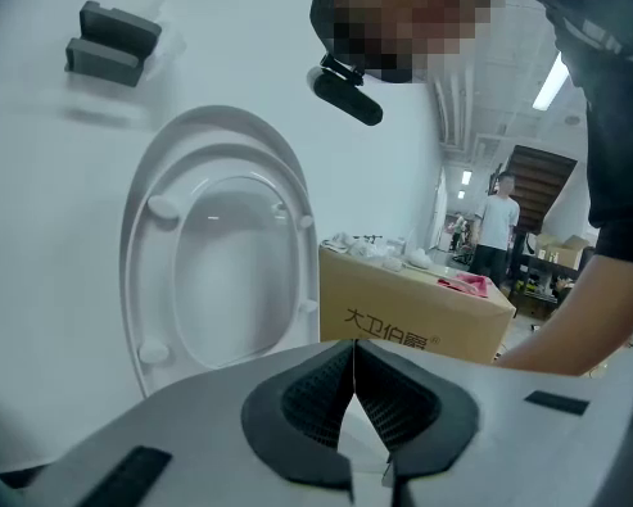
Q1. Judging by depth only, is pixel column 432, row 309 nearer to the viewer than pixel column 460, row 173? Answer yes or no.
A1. yes

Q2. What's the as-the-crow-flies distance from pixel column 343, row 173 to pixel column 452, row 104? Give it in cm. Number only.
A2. 294.3

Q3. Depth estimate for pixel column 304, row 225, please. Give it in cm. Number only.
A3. 41.8

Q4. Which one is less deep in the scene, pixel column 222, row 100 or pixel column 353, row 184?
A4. pixel column 222, row 100

